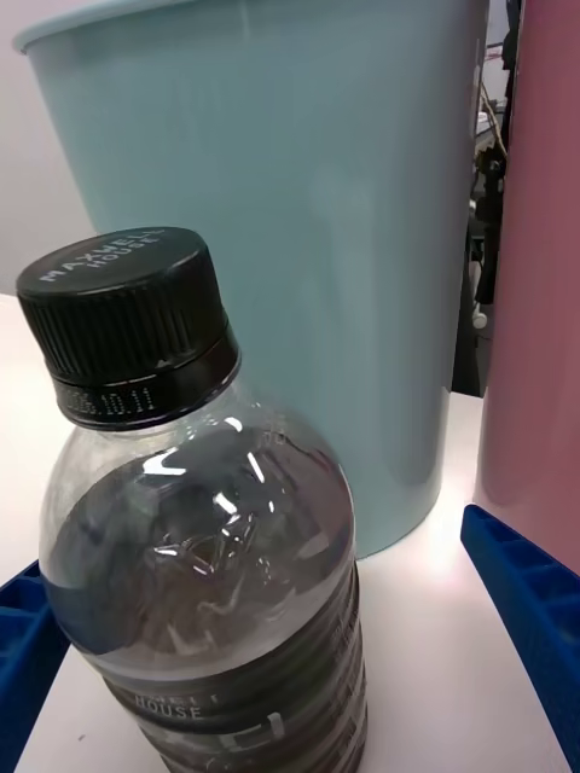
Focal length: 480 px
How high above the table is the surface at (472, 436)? about 0.0 inches
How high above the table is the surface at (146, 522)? about 5.5 inches
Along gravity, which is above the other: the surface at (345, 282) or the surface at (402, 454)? the surface at (345, 282)
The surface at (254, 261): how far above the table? about 6.2 inches
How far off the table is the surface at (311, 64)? about 8.0 inches
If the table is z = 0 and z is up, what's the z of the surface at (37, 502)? about 0.0 inches
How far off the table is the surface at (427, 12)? about 8.3 inches
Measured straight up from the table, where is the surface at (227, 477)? about 5.6 inches
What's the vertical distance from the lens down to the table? about 8.0 inches
